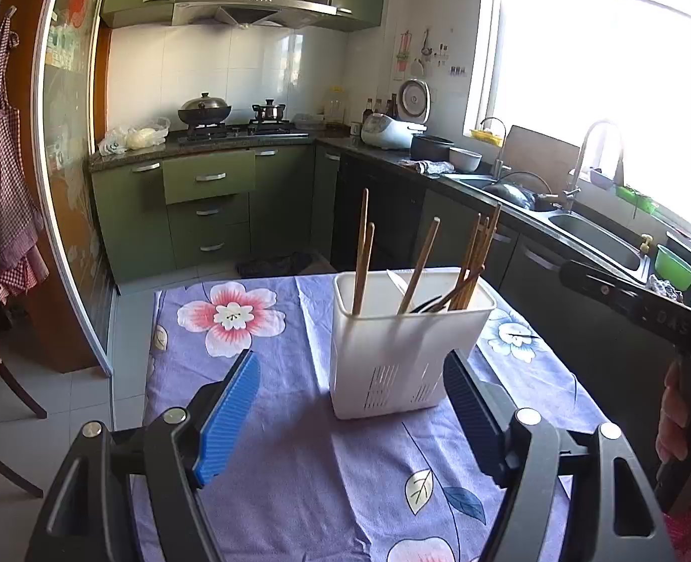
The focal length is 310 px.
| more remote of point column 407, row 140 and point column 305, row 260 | point column 305, row 260 |
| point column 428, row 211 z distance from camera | 4 ft |
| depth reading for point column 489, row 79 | 4 ft |
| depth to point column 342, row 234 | 5 ft |
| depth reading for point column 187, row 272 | 6 ft |
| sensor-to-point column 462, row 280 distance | 1 ft |
